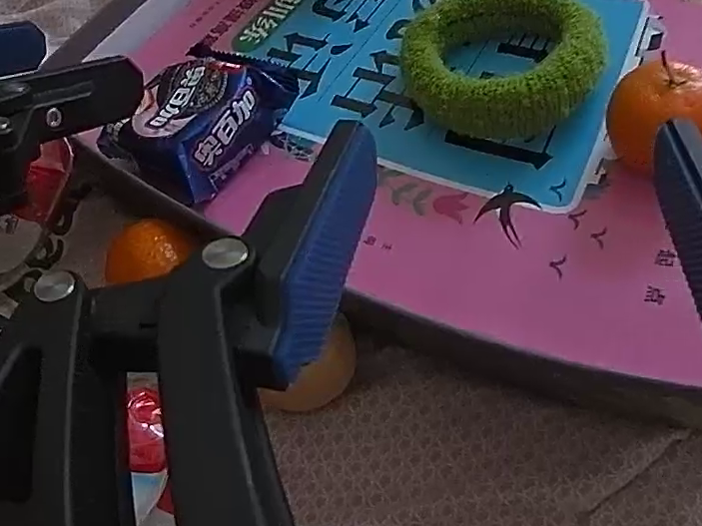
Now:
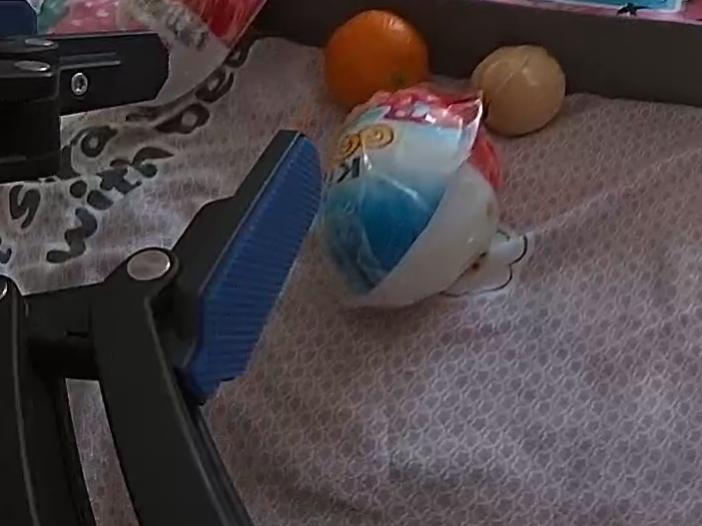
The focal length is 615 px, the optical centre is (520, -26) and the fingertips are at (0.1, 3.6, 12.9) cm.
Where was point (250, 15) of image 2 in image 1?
[54, 192]
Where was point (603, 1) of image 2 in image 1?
[473, 180]
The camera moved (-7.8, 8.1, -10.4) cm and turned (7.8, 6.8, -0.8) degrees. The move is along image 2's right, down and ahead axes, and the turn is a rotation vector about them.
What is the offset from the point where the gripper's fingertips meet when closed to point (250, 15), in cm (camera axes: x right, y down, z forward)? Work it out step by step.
Same point in image 1: (54, 192)
Lens distortion: too large to triangulate
Depth ≈ 23.8 cm
Right of the camera ≈ -11.2 cm
Down from the camera ≈ 1.7 cm
Offset = (right, down, depth) - fingertips = (-11.2, 1.7, 23.8) - (0.1, 3.6, 12.9) = (-11.3, -1.9, 10.9) cm
Would closing now pinch that exact spot? no
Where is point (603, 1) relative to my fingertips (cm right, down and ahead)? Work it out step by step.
Same point in image 1: (473, 180)
Lens distortion: small
Corrected for the turn = (473, 180) rotated by (-7.8, -6.8, 0.8) degrees = (390, 282)
Parallax in y = 282 - 1 = 281 px
Pixels from centre = 282 - (-26) = 308 px
Depth = (focal length · move down - pixels from centre · move ahead) / parallax = (615 · 8.1 - 308 · (-10.4)) / 281 = (4981.5 - (-3203.2)) / 281 = 8184.7 / 281 = 29.1 cm
Right of the camera = (x - centre x) · depth / focal length = (603 - 520) · 29.1 / 615 = 3.9 cm
Down from the camera = (y - centre y) · depth / focal length = (1 - (-26)) · 29.1 / 615 = 1.3 cm
Offset = (right, down, depth) - fingertips = (3.9, 1.3, 29.1) - (0.1, 3.6, 12.9) = (3.8, -2.3, 16.2) cm
Would closing now pinch that exact spot? no
